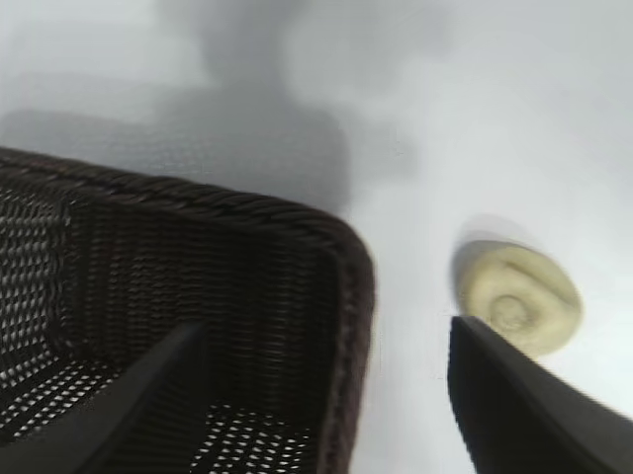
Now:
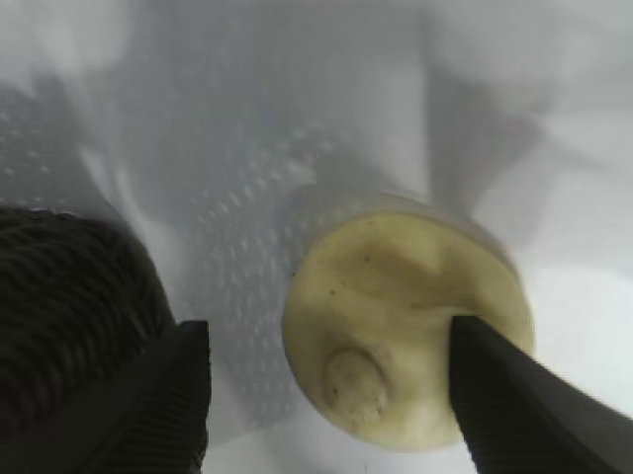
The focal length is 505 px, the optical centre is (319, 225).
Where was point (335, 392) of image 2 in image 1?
[498, 314]
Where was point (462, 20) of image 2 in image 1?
[565, 171]
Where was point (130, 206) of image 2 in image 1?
[360, 230]
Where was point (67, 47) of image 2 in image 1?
[359, 145]
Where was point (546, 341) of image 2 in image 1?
[587, 328]
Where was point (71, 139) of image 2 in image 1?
[339, 189]
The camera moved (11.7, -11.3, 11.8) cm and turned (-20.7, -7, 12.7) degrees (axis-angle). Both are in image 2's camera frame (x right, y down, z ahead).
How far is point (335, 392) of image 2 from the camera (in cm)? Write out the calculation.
In image 1: (498, 314)
Lens distortion: small
Without the rotation = (498, 314) rotated by (20.7, 7, -12.7) degrees = (570, 78)
Shift in y = 78 − 392 = -314 px
Pixels from centre = 78 − 225 = -147 px
Depth = (focal length × move down − pixels from centre × move ahead) / shift = (505 × (-11.3) − (-147) × 11.8) / (-314) = (-5706.5 − (-1734.6)) / (-314) = -3971.9 / (-314) = 12.6 cm
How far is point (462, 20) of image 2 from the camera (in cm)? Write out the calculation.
In image 1: (565, 171)
Lens distortion: small
Without the rotation = (565, 171) rotated by (20.7, 7, -12.7) degrees = (644, -118)
Shift in x = 644 − 462 = 182 px
Pixels from centre = 644 − 319 = 325 px
Depth = (focal length × move right − pixels from centre × move ahead) / shift = (505 × 11.7 − 325 × 11.8) / 182 = (5908.5 − 3835) / 182 = 2073.5 / 182 = 11.4 cm
